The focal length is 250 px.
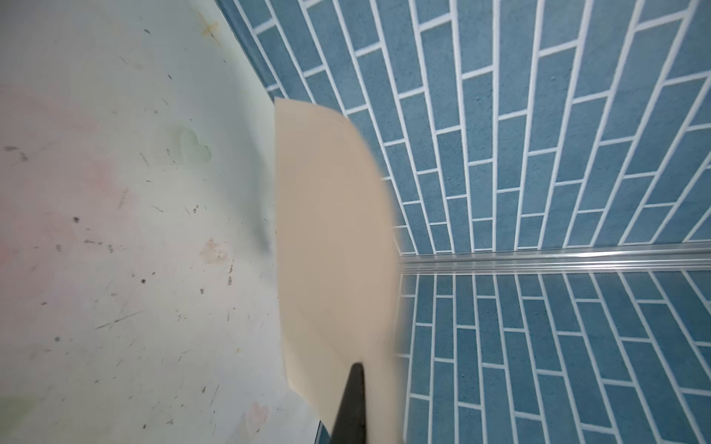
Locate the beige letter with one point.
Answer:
(330, 231)

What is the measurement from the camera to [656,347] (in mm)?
372

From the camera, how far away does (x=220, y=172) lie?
0.282 metres

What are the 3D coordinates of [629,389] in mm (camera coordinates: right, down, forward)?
(382, 209, 355)

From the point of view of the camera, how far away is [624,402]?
0.349 m

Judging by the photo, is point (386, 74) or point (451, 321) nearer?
point (386, 74)

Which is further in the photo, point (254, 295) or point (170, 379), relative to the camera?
point (254, 295)

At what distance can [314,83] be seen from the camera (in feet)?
1.182

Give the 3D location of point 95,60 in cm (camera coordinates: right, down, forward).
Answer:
(-20.5, -12.4, 19.3)

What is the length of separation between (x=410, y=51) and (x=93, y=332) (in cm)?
39.5

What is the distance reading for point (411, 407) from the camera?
43.8cm

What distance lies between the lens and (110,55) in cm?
20.2

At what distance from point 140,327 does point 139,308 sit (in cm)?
1.5

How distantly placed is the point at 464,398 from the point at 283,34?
0.578 metres

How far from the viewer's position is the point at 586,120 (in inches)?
12.51

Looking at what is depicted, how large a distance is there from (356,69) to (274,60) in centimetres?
11.9

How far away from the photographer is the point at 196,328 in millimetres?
247

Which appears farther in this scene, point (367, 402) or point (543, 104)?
point (543, 104)
